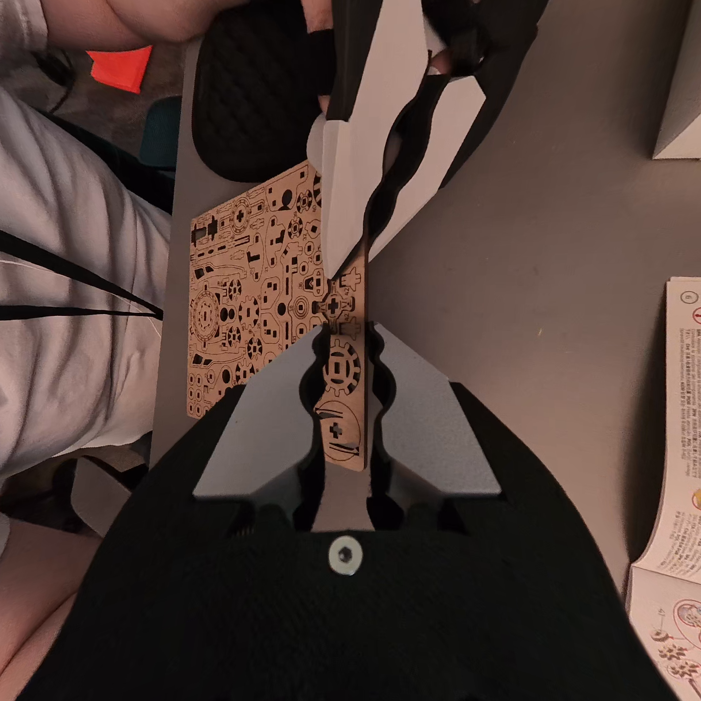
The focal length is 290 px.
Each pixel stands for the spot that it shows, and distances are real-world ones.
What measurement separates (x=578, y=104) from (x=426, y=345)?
0.507 feet

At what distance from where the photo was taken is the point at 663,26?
0.149 metres

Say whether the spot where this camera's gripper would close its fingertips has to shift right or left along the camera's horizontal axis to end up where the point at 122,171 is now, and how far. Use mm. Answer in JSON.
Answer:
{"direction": "left", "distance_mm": 345}

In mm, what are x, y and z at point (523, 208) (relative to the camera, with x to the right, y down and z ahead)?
(100, -82, 170)

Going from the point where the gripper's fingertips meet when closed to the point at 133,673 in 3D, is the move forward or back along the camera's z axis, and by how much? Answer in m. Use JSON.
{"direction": "back", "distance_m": 0.115}

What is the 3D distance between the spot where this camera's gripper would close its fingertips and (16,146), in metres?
0.309

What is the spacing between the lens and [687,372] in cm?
14.0

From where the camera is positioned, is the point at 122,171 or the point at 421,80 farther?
the point at 122,171

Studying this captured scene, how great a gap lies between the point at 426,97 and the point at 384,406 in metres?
0.128

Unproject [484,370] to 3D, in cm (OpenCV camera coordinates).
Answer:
(8.1, 1.2, 17.7)

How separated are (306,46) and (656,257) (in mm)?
245

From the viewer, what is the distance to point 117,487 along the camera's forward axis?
432mm

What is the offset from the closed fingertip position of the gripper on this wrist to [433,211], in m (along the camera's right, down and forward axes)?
(0.054, -0.075, 0.034)

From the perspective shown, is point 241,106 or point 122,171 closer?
point 241,106

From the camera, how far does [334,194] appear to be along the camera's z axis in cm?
12.3

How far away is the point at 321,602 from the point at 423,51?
0.532ft

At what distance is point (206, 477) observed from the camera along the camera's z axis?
6.7cm

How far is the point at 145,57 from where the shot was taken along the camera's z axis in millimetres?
1215

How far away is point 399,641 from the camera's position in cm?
4.1

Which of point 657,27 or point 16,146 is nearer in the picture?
point 657,27

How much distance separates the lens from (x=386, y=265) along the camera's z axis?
0.197 metres

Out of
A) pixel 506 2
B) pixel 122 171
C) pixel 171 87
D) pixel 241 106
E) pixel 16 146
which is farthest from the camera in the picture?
pixel 171 87

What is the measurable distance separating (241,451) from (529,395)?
0.532ft

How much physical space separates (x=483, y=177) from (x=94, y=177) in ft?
1.159

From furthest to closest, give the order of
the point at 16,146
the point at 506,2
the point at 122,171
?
the point at 122,171 > the point at 16,146 > the point at 506,2

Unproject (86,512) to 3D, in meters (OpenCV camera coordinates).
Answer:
(-0.411, 0.252, 0.458)

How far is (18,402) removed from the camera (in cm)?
23.0
